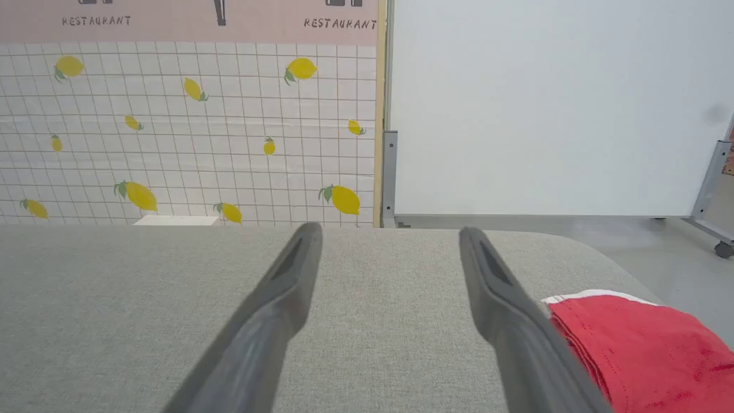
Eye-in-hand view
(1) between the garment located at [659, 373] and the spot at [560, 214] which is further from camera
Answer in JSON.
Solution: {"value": "spot at [560, 214]"}
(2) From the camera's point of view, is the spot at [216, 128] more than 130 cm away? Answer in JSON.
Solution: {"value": false}
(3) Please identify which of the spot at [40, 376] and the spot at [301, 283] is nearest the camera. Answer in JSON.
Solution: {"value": "spot at [301, 283]"}
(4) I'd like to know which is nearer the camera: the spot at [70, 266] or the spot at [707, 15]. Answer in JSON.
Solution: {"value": "spot at [70, 266]"}
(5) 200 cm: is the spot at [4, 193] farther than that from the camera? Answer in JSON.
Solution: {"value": false}
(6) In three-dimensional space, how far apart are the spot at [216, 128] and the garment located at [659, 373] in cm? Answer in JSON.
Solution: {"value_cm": 97.8}
